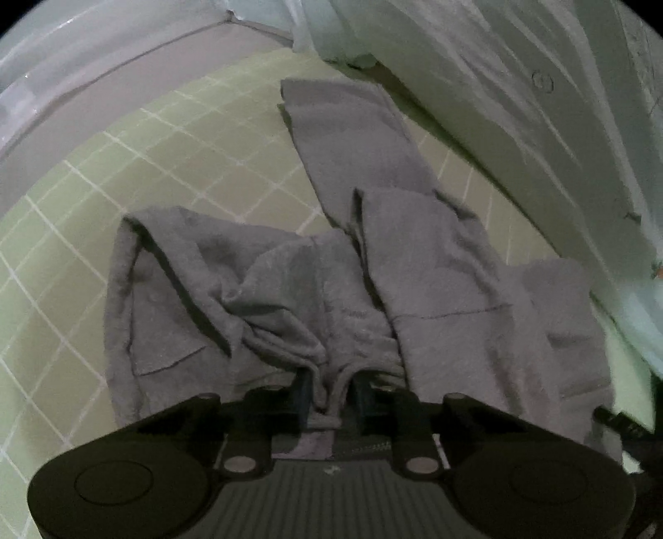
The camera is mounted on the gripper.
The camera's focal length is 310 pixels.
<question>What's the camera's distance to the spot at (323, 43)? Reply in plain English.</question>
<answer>From where the picture was taken, the spot at (323, 43) is about 12.1 inches away.</answer>
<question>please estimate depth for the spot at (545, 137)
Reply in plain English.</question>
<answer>The estimated depth of the spot at (545, 137) from the camera is 11.1 inches.</answer>
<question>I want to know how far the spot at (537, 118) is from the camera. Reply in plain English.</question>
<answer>The spot at (537, 118) lies at roughly 10.6 inches from the camera.</answer>
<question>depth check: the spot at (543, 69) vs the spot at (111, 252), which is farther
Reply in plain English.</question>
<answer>In this photo, of the spot at (543, 69) and the spot at (111, 252), the more distant one is the spot at (543, 69).</answer>
